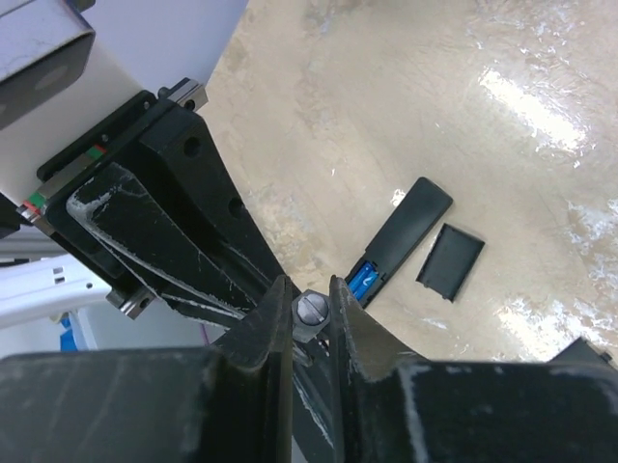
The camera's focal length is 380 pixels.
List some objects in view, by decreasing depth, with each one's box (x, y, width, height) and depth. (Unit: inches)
- black plastic part: [346, 177, 107, 131]; 13.7 in
- black plastic part: [416, 224, 69, 78]; 13.3 in

